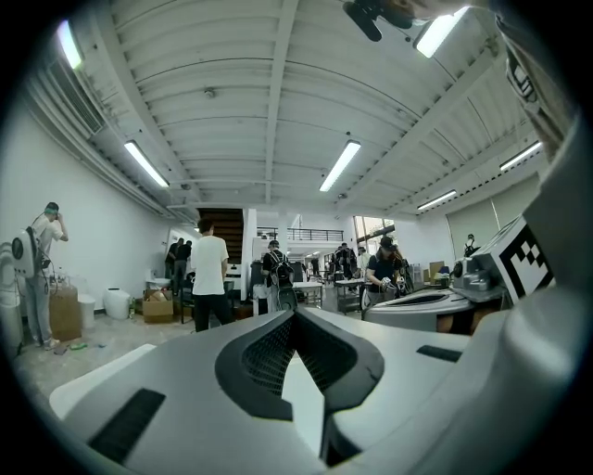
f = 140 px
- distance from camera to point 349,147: 1.51 metres
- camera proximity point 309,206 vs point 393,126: point 393,126
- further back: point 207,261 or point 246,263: point 246,263
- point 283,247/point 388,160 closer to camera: point 388,160
